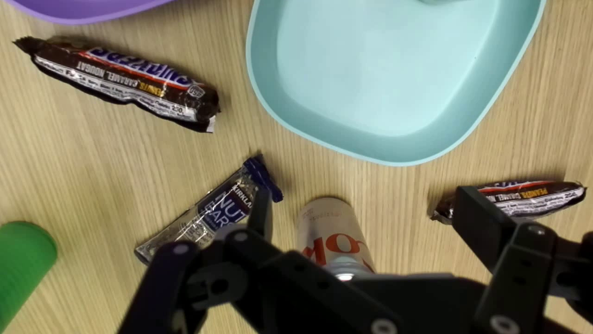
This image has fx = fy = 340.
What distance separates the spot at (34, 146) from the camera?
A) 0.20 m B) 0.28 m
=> B)
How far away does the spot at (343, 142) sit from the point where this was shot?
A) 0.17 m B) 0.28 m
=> B)
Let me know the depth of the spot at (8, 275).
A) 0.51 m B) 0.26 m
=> B)
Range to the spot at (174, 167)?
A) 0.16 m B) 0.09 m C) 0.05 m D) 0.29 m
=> D)
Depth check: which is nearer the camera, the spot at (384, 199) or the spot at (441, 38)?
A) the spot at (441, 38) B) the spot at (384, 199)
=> A)
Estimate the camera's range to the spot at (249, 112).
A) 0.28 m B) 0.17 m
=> A)
